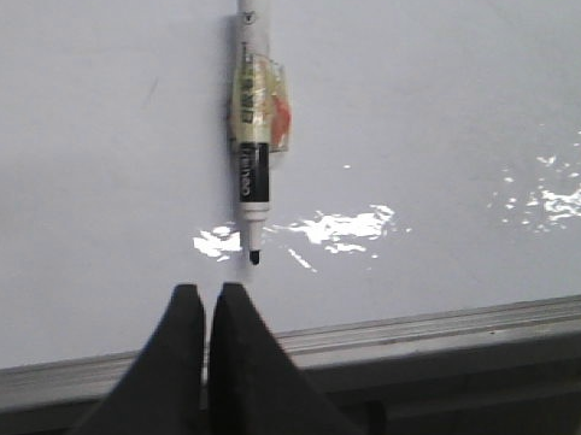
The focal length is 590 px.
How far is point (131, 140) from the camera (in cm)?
29.2
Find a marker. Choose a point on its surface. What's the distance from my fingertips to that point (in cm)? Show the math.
Where the fingertips would meet: at (206, 326), depth ≈ 11.6 cm
Marker: at (251, 100), depth ≈ 27.2 cm
Forward = object depth − fingertip depth = 27.2 − 11.6 = 15.6 cm
Right of the fingertips ≈ 2.0 cm
Down from the fingertips ≈ -5.9 cm
Total distance = √(forward² + right² + down²) = √(15.6² + 2.0² + (-5.9)²) = 16.8 cm
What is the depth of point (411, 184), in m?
0.303
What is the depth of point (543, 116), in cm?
31.2
